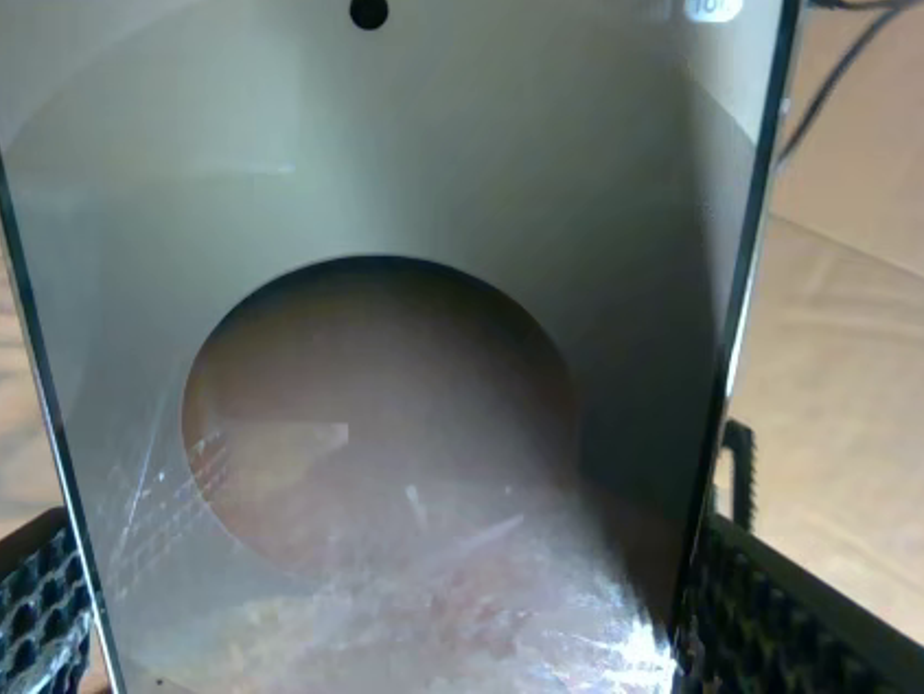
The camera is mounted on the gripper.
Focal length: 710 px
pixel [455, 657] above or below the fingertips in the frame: below
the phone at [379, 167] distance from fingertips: 2 inches
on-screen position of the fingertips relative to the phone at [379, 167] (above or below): below
